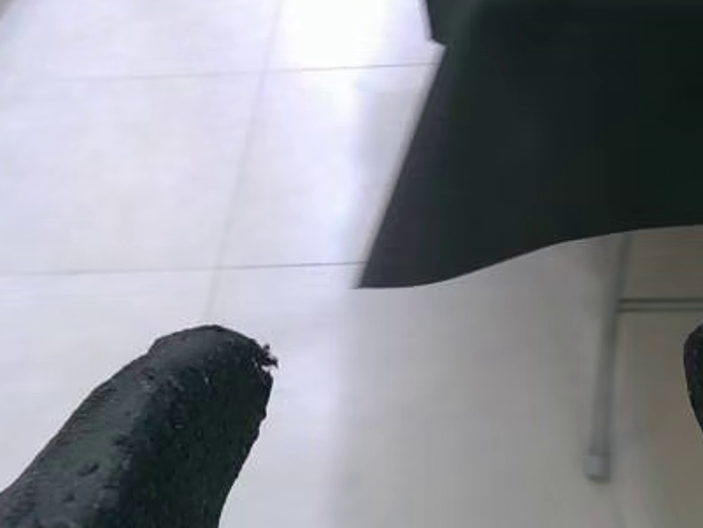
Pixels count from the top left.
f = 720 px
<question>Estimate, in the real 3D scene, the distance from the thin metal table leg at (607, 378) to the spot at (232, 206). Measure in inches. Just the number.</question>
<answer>26.5</answer>
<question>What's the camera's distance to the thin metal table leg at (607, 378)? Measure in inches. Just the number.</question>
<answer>35.7</answer>
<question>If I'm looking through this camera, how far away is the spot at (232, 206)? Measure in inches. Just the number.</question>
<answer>48.5</answer>
